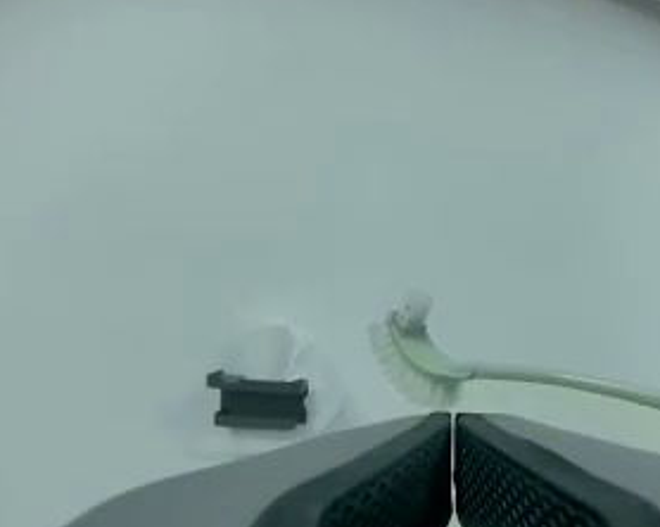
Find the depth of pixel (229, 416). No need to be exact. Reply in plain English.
The estimated depth of pixel (229, 416) from the camera is 71 centimeters.
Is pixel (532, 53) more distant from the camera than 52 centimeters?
yes
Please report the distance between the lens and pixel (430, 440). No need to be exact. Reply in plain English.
Seen from the camera, pixel (430, 440) lies at a depth of 9 centimeters.
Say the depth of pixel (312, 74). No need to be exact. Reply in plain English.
In camera coordinates, pixel (312, 74) has a depth of 86 centimeters.
